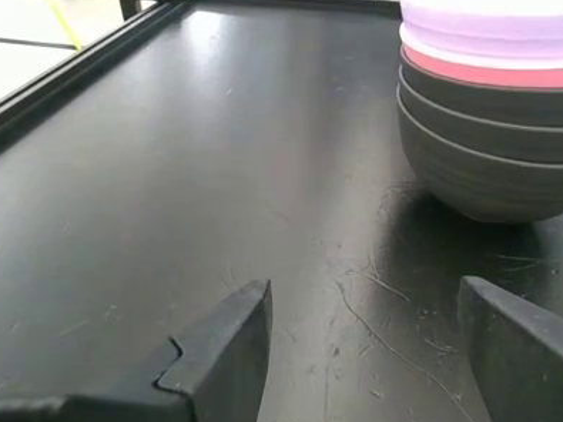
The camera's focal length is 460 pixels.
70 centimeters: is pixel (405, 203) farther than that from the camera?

no

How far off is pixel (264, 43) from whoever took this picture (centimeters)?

roughly 59.0 centimeters

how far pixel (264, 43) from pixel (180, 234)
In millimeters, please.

roughly 357 millimeters

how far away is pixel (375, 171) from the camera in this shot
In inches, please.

roughly 14.4 inches

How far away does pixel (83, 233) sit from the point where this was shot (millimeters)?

roughly 325 millimeters

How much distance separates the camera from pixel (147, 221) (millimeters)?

roughly 331 millimeters

